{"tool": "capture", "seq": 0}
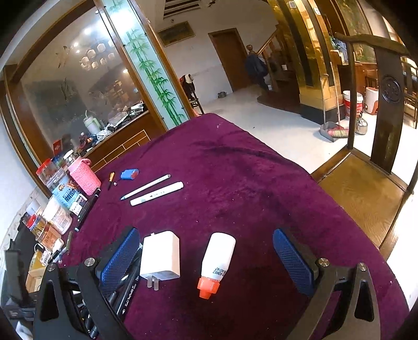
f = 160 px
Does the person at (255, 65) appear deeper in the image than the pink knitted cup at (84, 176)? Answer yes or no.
yes
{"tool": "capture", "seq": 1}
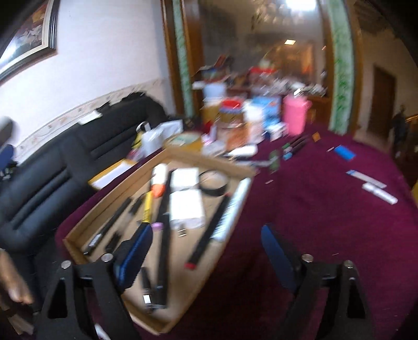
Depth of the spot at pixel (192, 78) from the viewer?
approx. 1286 mm
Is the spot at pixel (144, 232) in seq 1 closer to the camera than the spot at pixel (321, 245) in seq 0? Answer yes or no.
yes
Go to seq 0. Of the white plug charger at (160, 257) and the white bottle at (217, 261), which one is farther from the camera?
the white plug charger
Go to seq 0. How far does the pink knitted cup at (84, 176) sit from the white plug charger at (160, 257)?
approx. 488 mm
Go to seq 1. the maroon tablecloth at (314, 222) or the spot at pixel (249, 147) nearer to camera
the maroon tablecloth at (314, 222)
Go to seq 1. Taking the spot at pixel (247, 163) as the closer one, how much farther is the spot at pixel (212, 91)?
approx. 86 mm
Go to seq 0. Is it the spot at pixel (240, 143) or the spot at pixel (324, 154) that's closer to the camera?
the spot at pixel (240, 143)
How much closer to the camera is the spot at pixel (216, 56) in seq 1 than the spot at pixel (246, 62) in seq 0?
1079 mm
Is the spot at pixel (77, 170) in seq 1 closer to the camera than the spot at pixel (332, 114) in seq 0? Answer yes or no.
yes
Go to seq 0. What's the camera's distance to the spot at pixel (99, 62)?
approx. 830 mm
